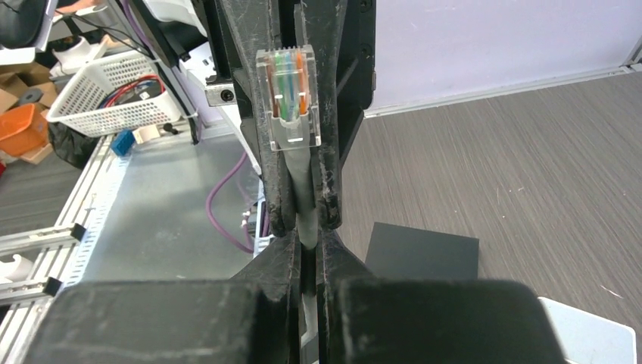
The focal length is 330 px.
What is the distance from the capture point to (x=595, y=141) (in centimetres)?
58.4

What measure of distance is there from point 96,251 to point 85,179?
23.6cm

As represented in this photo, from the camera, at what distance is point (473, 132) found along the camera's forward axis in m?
0.649

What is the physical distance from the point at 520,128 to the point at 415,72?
0.250 m

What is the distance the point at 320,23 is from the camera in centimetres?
9.0

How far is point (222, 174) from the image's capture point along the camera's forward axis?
0.702 meters

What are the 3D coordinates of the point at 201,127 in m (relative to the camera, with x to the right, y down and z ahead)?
(-0.286, -0.143, 0.804)

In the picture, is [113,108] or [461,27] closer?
[461,27]

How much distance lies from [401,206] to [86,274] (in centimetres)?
59.4

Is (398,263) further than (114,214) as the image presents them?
No

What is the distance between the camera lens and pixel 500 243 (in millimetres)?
501

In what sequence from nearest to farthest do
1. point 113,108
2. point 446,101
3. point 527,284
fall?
point 527,284 → point 446,101 → point 113,108

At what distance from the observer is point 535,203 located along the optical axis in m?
0.530

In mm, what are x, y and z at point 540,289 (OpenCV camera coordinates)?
(310, 143, 451)

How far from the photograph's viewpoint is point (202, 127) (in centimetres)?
80.7

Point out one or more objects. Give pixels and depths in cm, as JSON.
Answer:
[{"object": "plug", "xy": [288, 98], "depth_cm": 7.8}]

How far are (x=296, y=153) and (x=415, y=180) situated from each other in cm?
55.5

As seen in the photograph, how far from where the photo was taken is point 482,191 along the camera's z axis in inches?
22.15
